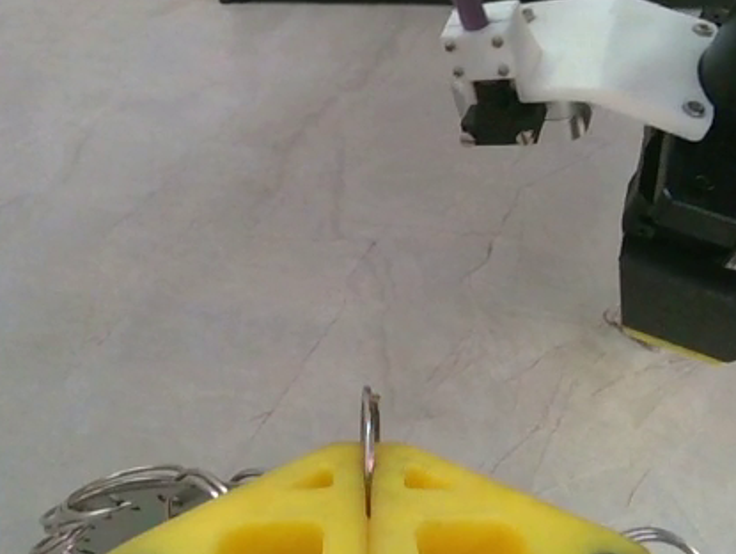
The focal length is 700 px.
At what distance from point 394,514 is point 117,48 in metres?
0.420

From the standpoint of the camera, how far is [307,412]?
0.276 m

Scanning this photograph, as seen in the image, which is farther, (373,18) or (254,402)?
(373,18)

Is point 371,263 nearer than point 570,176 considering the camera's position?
Yes

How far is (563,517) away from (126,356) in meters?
0.249

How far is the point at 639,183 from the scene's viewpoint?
0.202m

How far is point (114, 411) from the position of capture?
0.906ft

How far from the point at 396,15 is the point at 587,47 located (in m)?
0.278

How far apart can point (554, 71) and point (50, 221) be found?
0.833 feet

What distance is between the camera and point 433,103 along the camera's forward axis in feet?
1.285

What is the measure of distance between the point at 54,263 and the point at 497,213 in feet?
0.692

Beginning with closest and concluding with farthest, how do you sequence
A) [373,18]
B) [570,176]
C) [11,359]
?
1. [11,359]
2. [570,176]
3. [373,18]

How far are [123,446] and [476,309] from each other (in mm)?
153

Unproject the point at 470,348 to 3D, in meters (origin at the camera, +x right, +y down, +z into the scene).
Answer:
(0.043, 0.029, 0.294)

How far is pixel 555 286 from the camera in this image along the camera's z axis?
1.029 ft

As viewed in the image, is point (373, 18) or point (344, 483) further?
point (373, 18)

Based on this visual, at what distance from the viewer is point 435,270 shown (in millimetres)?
319

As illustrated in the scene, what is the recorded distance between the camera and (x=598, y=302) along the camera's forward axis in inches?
12.13

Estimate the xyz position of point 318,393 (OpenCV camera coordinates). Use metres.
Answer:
(-0.020, 0.046, 0.281)

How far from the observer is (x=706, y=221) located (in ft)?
0.582

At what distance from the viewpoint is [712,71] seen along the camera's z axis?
18.0cm

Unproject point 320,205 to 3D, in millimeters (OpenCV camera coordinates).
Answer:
(-24, -36, 344)

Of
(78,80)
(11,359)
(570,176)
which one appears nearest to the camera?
(11,359)
